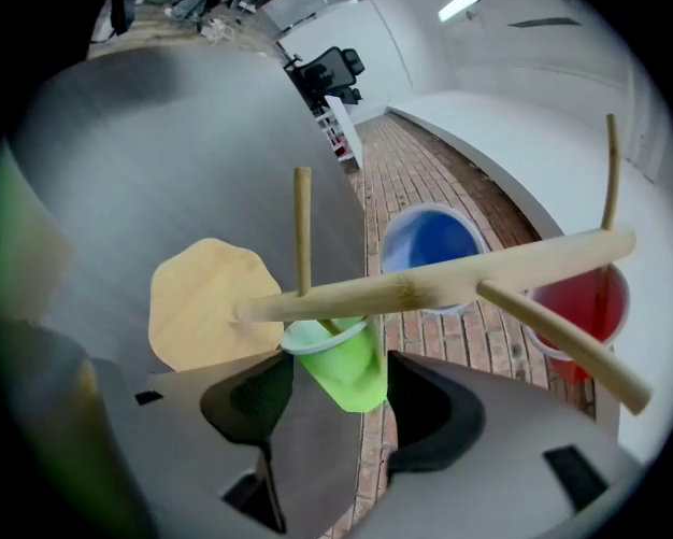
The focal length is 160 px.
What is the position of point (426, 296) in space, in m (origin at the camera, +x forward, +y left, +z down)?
(0.069, -0.042, 0.012)

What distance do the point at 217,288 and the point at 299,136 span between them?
18.34 inches

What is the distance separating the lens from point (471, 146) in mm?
597

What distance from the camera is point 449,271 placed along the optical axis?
6.6 cm

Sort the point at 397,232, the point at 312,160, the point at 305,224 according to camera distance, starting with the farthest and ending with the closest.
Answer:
1. the point at 312,160
2. the point at 397,232
3. the point at 305,224

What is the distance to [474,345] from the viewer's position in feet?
1.10

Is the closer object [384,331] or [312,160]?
[312,160]

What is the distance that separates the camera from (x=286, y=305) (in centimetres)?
11.0

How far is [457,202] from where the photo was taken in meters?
0.62

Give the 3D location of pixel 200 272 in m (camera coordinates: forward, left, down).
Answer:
(0.139, 0.138, 0.003)

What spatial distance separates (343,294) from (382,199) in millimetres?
928

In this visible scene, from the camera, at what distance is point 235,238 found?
0.19 meters

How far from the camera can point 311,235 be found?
1.162ft

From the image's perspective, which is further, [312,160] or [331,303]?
[312,160]

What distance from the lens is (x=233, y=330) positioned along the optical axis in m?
0.16

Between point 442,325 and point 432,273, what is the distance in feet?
1.52

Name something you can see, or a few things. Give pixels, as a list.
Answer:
- green cup (352, 377)

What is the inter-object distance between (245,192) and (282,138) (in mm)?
216
